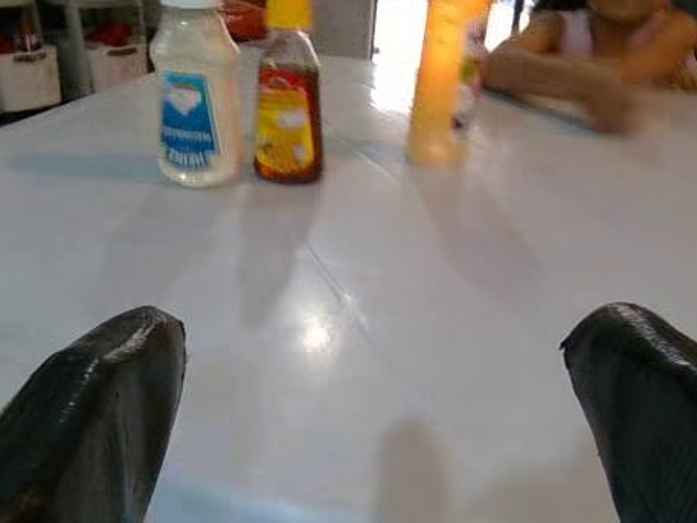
(1) Report the depth value at point x=266, y=293. Roughly is fine. Say it as you would aloud.
Solution: thirty-three centimetres
(2) Between point x=148, y=163 and point x=136, y=438, which is at greater depth?
Solution: point x=148, y=163
(3) Checking: how far is point x=16, y=304 from my camera right now? Roughly is fine. Say it as you would aloud.
Solution: thirty centimetres
(4) Calculate the distance from point x=182, y=234 to point x=148, y=163. Roughly is fine. Say it as you would aloud.
Solution: twelve centimetres
